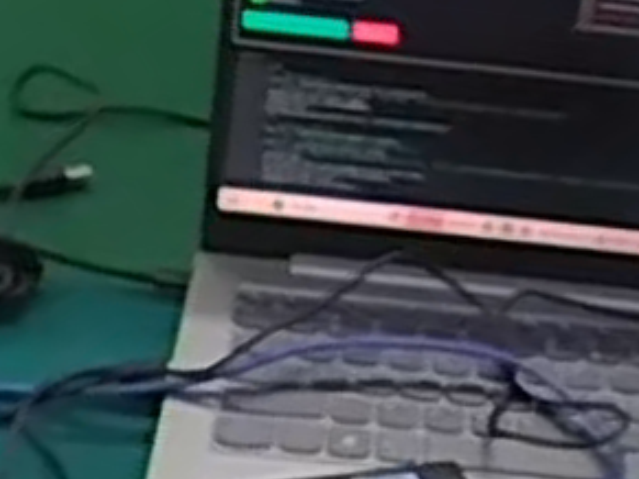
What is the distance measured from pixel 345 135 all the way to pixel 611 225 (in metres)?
0.125

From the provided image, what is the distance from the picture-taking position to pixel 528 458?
0.633m

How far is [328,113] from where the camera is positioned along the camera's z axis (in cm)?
72.5

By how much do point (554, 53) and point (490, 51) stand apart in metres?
0.028

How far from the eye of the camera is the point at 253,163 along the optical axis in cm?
73.4

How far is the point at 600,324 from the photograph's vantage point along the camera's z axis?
706 mm

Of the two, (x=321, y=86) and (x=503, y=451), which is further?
(x=321, y=86)

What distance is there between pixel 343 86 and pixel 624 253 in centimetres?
14.6

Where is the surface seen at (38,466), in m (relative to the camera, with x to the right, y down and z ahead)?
(-0.109, 0.088, 0.636)

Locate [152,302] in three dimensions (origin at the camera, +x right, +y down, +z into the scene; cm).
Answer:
(-7.4, 2.8, 72.3)

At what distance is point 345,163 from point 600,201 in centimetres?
11.5

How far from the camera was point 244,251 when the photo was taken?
2.418 feet

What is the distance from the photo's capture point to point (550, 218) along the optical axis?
0.723m

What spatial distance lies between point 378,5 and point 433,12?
0.080ft

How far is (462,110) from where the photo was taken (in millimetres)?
718

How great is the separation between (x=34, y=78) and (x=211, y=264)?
0.605ft

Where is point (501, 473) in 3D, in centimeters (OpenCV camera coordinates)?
(7.1, 9.1, 62.9)

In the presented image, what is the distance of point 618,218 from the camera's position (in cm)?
72.5

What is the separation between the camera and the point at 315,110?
0.727m

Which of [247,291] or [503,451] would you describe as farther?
[247,291]

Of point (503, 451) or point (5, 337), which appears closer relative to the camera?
point (503, 451)
